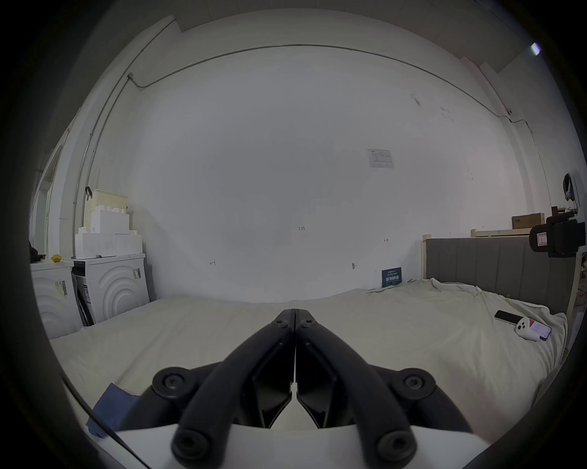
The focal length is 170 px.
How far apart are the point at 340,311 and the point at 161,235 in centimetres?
140.4

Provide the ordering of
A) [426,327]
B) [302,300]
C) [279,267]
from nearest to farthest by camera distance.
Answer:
1. [426,327]
2. [302,300]
3. [279,267]

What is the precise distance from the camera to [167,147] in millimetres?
1160

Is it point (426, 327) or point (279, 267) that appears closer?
point (426, 327)

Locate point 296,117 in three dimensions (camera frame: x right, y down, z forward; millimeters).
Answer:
(16, -941, 1175)

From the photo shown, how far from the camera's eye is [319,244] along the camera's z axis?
1151mm

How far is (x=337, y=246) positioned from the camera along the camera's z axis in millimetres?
1152

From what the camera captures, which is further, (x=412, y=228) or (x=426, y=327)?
(x=412, y=228)

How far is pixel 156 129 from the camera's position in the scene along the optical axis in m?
1.160

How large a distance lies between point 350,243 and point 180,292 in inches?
52.77

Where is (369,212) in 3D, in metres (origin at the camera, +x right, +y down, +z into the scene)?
(0.541, -0.159, 1.164)

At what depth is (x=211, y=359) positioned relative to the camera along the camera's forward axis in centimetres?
43.3

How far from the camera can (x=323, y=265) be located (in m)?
1.145

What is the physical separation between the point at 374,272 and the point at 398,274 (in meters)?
0.222

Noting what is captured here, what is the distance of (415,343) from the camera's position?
410 mm

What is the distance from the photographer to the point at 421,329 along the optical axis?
1.558 feet

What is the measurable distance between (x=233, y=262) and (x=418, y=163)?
5.641 ft

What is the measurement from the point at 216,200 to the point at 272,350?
49.37 inches

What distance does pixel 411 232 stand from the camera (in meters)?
1.163

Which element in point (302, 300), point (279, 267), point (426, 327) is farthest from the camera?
point (279, 267)

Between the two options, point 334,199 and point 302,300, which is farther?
point 334,199

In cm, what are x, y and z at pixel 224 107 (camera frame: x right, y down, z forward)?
(-60.5, -111.8, 117.1)

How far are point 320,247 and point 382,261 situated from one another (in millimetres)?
473
